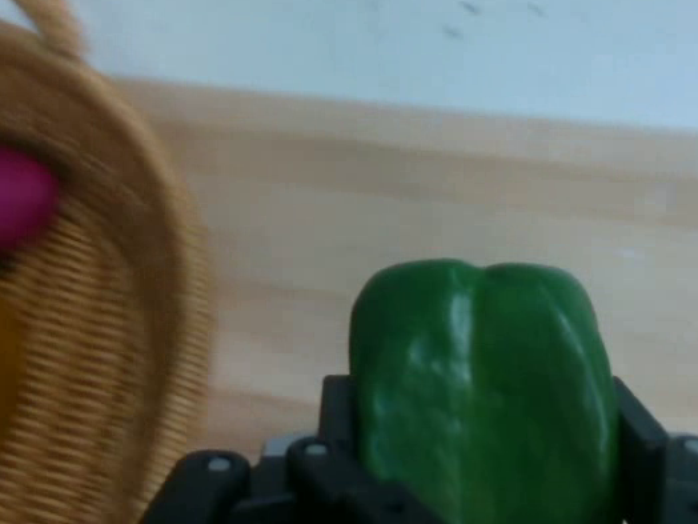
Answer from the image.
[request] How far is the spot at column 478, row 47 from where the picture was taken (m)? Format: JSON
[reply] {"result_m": 0.388}
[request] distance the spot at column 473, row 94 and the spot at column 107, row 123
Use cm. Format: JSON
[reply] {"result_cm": 16.7}
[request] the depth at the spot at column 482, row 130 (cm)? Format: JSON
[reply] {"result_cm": 36.9}
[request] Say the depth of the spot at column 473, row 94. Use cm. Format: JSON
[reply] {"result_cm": 37.8}
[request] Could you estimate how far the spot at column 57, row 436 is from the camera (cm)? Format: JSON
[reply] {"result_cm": 32.2}
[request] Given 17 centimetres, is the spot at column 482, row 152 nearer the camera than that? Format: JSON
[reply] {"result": false}
